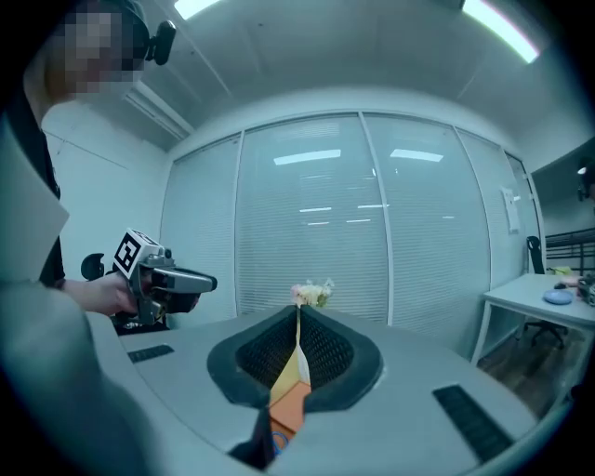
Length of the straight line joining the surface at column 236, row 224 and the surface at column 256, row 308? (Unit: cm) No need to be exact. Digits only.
66
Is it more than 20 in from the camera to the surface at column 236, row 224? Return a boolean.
True
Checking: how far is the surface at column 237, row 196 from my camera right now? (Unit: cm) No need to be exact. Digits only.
107
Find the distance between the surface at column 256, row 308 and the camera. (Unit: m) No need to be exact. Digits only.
0.95
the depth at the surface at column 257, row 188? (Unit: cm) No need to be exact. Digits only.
104
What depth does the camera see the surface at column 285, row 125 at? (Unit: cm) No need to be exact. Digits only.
107
